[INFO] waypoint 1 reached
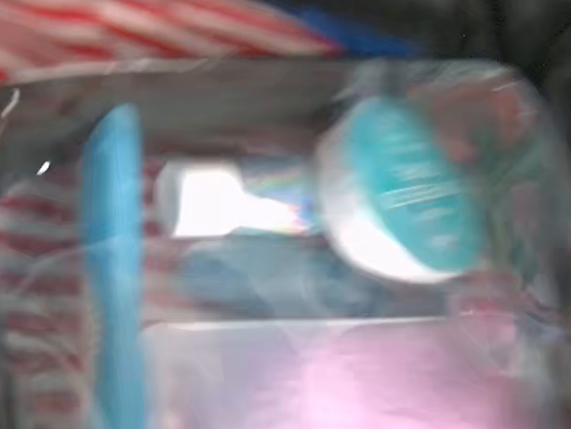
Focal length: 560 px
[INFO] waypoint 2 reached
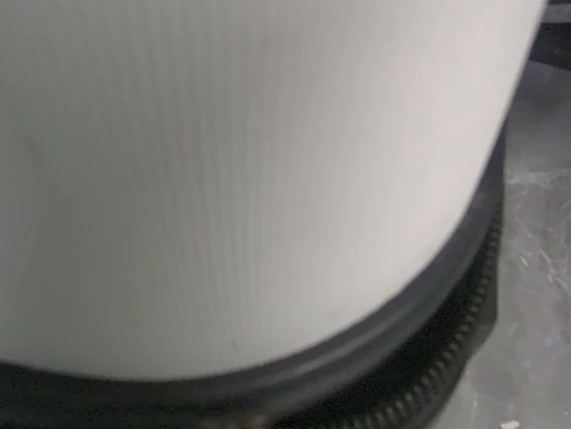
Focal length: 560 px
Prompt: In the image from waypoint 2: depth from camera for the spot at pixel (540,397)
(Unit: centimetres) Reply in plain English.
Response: Roughly 19.4 cm.

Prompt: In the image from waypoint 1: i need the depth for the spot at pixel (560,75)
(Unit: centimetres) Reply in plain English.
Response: I'd say 26.2 cm.

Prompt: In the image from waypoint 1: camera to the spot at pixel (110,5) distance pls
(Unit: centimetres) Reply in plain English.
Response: That's 19.4 cm.

